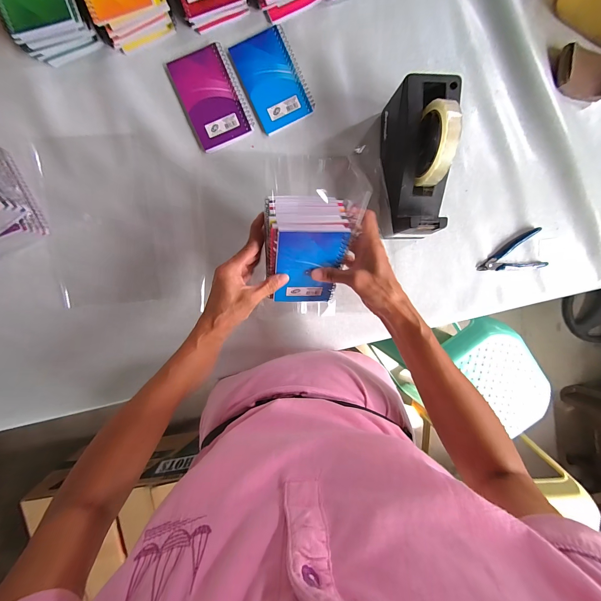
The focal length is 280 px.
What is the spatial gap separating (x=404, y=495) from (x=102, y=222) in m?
0.513

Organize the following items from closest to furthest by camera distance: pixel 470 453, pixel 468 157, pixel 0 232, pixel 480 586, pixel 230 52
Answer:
pixel 480 586 → pixel 470 453 → pixel 0 232 → pixel 230 52 → pixel 468 157

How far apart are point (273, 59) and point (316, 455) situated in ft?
1.749

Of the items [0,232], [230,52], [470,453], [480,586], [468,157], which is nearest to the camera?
[480,586]

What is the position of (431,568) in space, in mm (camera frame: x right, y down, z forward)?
(68, 139, 144)

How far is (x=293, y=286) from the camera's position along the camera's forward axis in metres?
0.376

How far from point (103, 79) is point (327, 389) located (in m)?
0.549

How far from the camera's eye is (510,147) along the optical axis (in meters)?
0.471

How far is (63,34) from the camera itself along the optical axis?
38.0 centimetres

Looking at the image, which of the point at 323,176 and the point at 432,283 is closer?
the point at 323,176

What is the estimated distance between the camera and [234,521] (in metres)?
0.170

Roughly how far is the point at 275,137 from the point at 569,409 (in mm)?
2114

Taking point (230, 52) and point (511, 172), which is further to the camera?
point (511, 172)

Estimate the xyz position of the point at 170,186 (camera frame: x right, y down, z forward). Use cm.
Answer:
(-20.5, -17.9, 43.5)

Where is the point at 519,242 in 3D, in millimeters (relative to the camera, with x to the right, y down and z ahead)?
(381, -101, 481)

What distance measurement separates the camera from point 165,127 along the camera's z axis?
426 mm

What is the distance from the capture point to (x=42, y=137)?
1.351 ft

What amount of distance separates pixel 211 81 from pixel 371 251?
0.360 metres

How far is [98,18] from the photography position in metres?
0.371

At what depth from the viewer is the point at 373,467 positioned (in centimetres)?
19.7

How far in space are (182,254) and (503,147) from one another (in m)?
0.569

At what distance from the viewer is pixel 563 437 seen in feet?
5.263

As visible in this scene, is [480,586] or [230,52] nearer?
[480,586]
